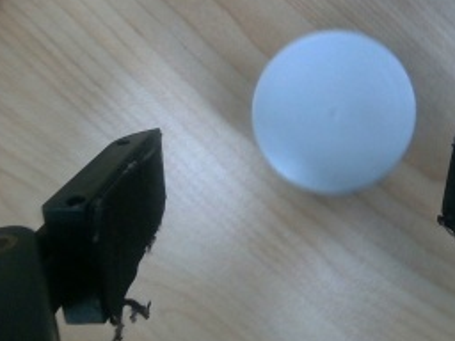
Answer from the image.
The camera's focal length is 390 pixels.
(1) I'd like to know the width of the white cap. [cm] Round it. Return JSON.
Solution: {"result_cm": 4}
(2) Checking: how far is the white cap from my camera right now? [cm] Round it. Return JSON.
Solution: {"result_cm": 10}
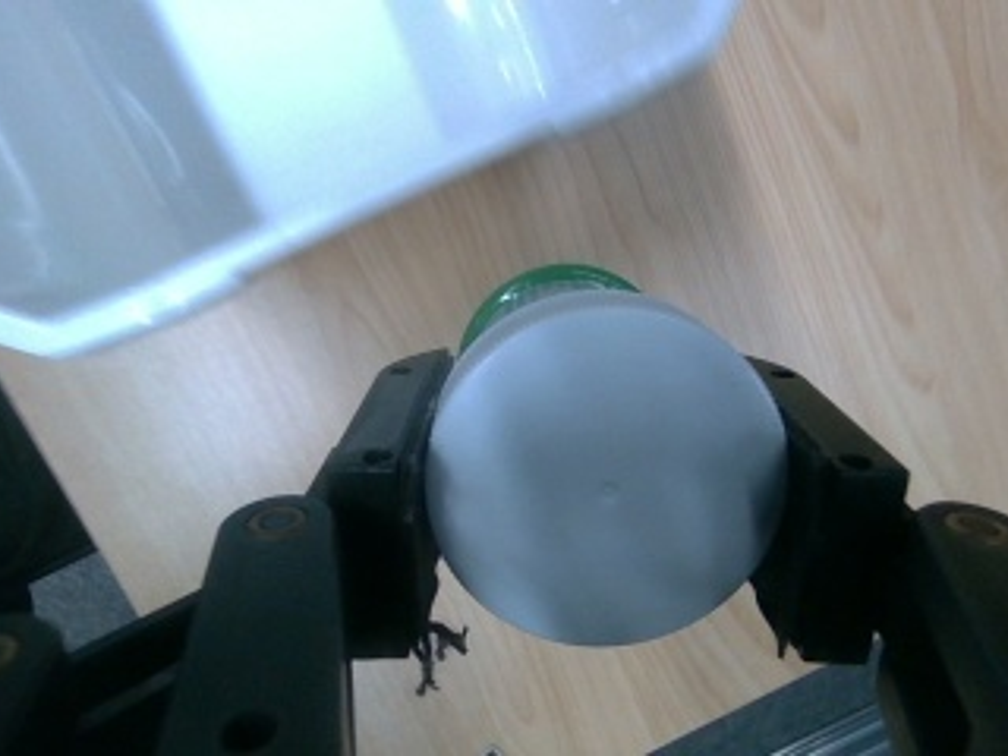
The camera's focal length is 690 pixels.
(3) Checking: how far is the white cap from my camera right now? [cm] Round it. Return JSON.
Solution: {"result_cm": 8}
